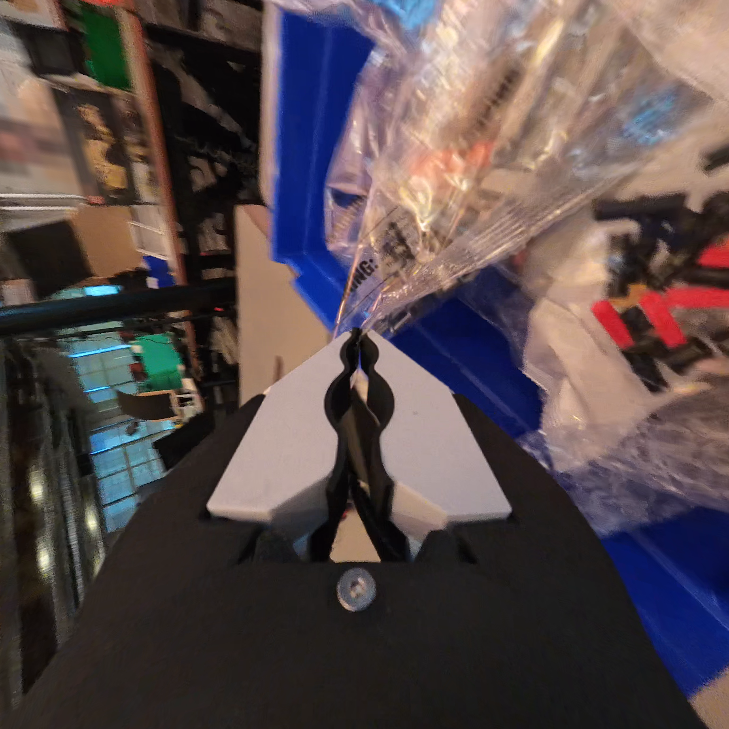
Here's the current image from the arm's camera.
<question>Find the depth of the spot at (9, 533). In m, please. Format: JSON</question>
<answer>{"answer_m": 3.23}</answer>
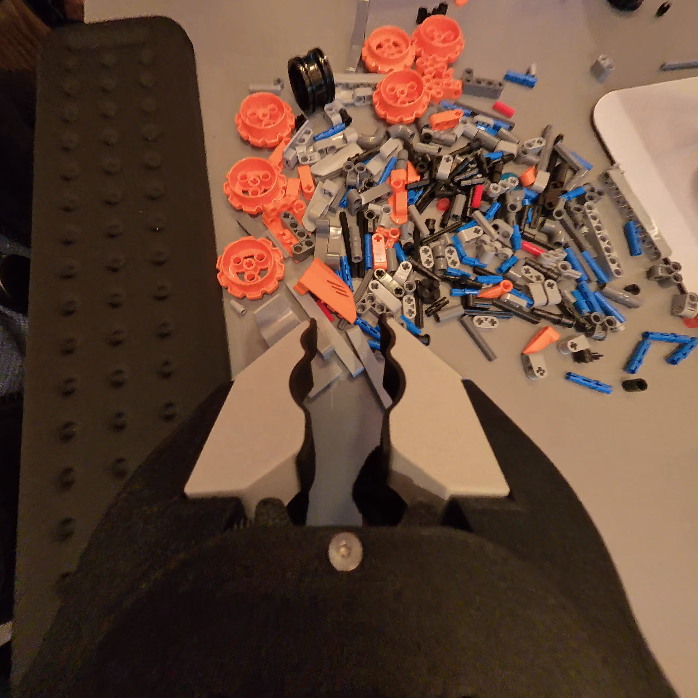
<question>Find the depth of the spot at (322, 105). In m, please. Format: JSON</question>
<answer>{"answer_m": 0.21}</answer>
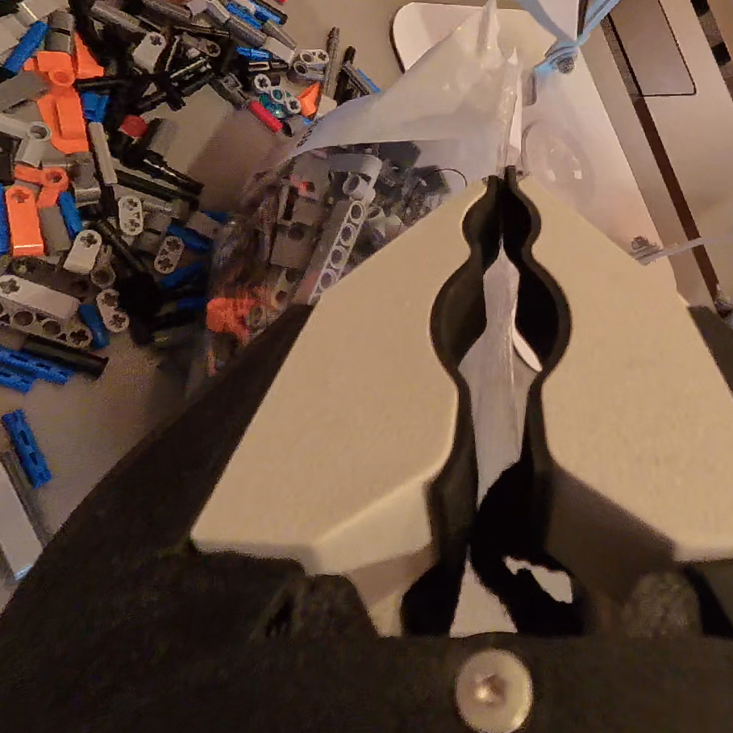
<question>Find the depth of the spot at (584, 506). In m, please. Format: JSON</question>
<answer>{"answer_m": 0.07}</answer>
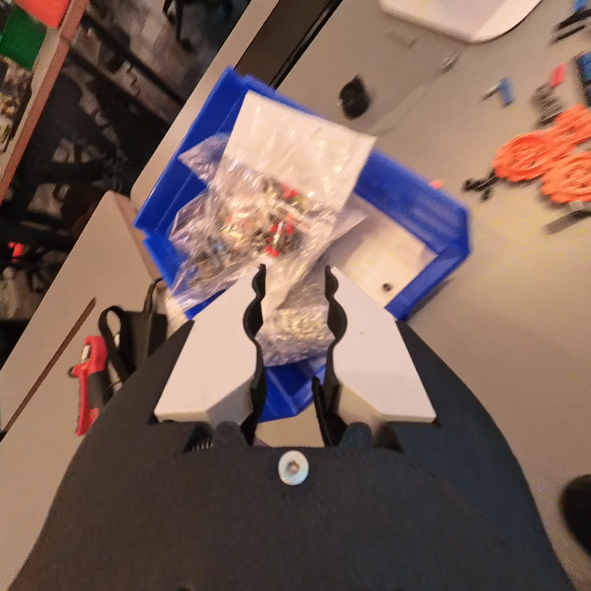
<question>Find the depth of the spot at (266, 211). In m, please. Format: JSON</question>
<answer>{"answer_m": 0.21}</answer>
